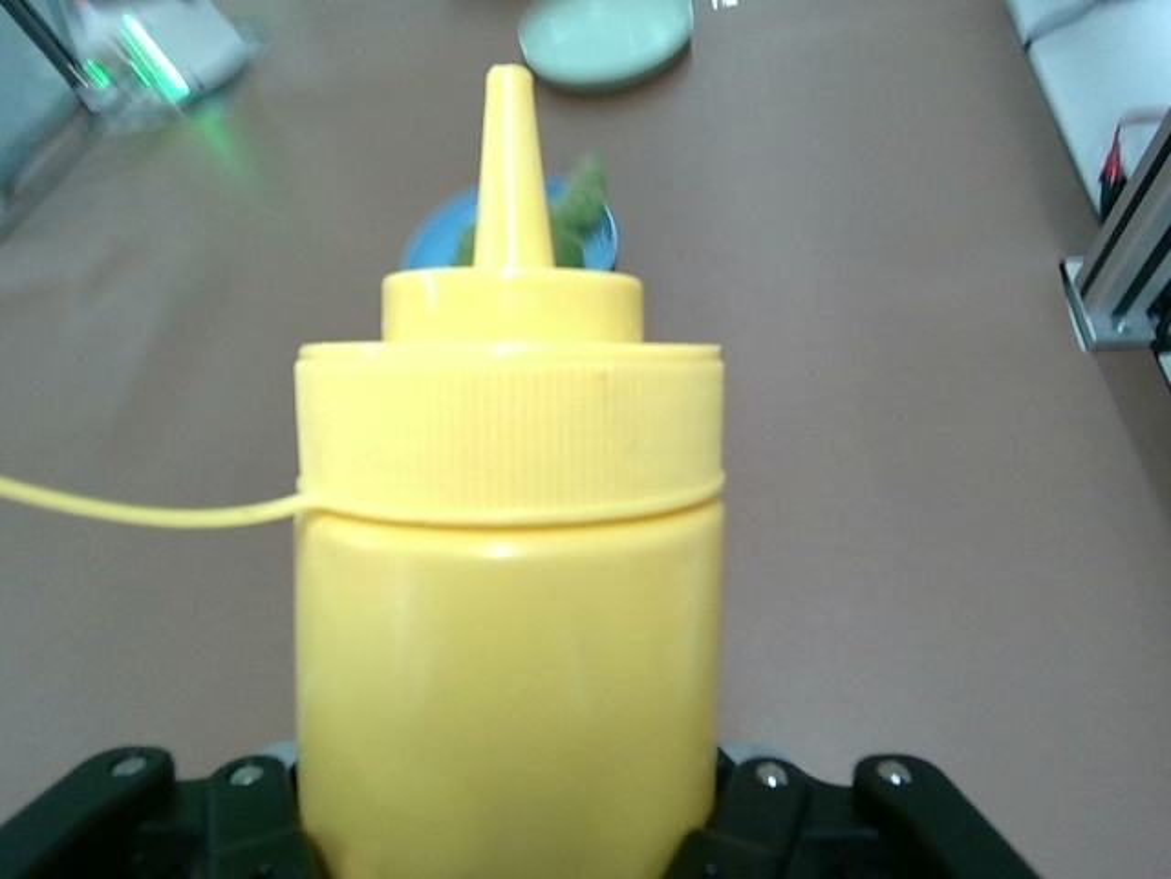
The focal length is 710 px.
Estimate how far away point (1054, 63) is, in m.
0.678
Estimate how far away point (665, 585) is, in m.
0.083
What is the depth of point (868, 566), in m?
0.455
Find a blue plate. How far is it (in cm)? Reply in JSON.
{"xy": [432, 242], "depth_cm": 66.7}
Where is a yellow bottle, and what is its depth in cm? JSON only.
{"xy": [509, 544], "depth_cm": 7.5}
